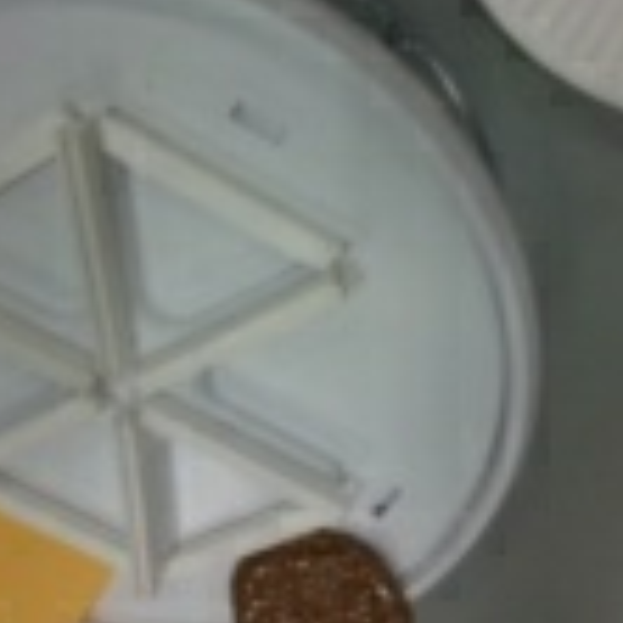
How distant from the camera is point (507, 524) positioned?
0.394 metres

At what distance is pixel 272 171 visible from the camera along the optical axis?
256mm

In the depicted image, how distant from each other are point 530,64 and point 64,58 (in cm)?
16.8

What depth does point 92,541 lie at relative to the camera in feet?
1.080

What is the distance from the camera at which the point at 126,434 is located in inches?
11.63

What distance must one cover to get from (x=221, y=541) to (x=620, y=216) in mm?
200

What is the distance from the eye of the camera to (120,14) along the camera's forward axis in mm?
242

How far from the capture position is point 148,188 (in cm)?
26.4

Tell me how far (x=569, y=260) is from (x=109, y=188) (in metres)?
0.187

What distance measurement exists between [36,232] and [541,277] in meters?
0.197

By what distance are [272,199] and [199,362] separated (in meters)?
0.058

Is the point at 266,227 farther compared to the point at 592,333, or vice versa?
the point at 592,333

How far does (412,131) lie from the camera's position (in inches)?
9.25

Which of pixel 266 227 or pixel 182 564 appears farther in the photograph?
pixel 182 564

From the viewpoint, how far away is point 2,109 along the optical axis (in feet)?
0.847

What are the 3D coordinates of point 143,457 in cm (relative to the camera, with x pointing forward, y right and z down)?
(31.0, -6.1, 5.3)

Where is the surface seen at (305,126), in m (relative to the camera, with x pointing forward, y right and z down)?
(0.248, -0.002, -0.054)

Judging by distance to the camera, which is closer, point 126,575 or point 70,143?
point 70,143

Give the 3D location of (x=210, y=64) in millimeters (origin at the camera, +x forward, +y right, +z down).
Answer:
(245, -29, -70)

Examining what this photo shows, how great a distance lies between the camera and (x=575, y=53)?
293 mm

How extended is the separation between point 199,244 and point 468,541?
0.465ft
